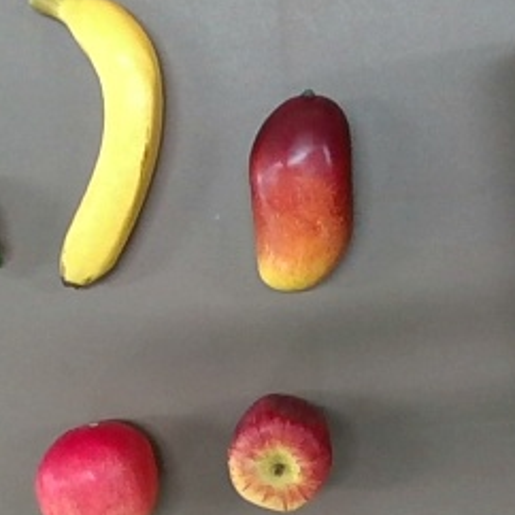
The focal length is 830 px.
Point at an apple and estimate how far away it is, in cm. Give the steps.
Location: (284, 443)
Opposite edges: (263, 507), (299, 398)
Apparent size = sqrt((299 - 263)^2 + (507 - 398)^2) = 115 px
Real size: about 7.3 cm
Depth = focal length * real size / apparent size = 830 * 7.3 / 115 = 52.7 cm
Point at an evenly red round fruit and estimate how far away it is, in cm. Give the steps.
Location: (98, 475)
Opposite edges: (40, 466), (155, 496)
Apparent size = sqrt((155 - 40)^2 + (496 - 466)^2) = 119 px
Real size: about 7.6 cm
Depth = focal length * real size / apparent size = 830 * 7.6 / 119 = 53.0 cm
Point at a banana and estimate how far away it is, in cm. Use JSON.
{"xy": [103, 28], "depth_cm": 50.3}
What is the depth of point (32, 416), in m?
0.577
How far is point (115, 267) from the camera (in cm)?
55.6
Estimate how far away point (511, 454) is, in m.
0.568
